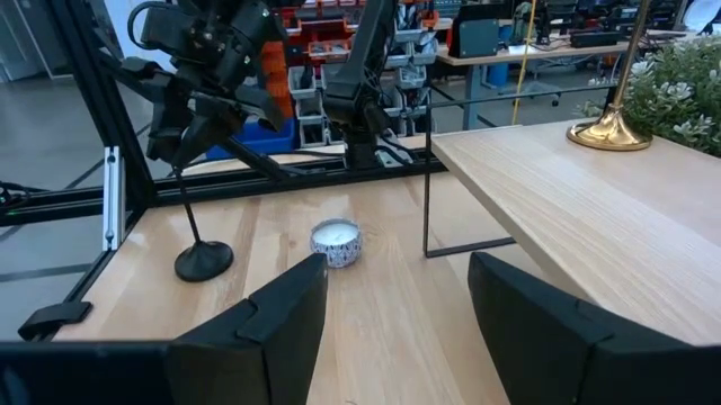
Which way, left or right, is the correct direction to pan the camera to centre the brass candlestick seen at x=606, y=134?

right

If you traced a finger across the picture starting from its right side, would it hit the black candlestick seen at x=204, y=260 after the brass candlestick seen at x=606, y=134?

yes

From the wrist camera's view, on which side of the gripper, right or left, could another object sit while sharing the black candlestick seen at x=204, y=260's side?

left

Sorting by position in the frame with the lowest in the image listed first, which of the brass candlestick seen at x=606, y=134 or the black candlestick seen at x=204, y=260 comes first?

the black candlestick

